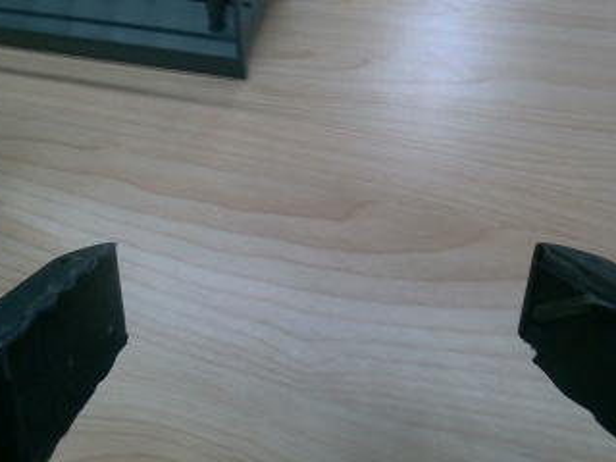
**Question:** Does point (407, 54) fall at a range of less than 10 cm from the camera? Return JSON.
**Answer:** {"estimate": false}

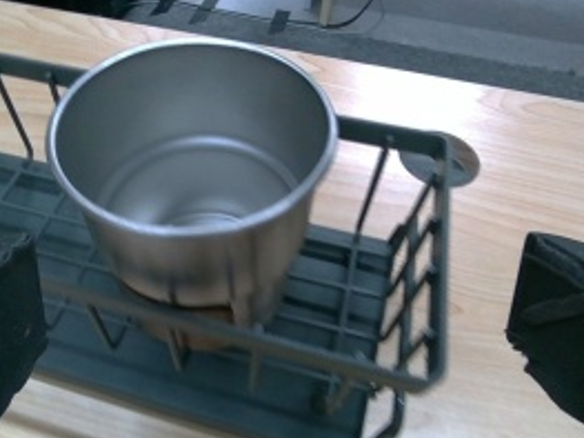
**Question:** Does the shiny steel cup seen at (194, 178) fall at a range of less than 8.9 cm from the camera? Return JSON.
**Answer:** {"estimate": false}

